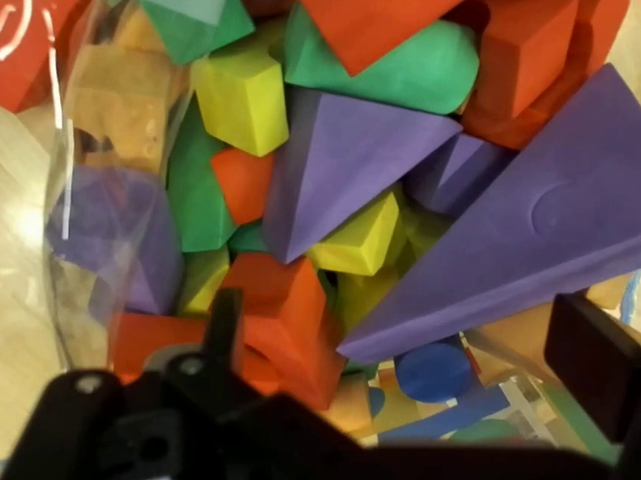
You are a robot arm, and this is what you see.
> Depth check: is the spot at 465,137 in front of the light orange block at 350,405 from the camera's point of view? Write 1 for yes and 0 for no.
1
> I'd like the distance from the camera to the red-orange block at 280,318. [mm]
231
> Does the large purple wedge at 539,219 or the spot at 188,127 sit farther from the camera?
spot at 188,127
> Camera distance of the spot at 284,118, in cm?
23.8
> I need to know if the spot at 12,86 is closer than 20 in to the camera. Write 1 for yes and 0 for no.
1
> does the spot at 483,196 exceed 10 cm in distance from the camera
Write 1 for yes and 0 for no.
1
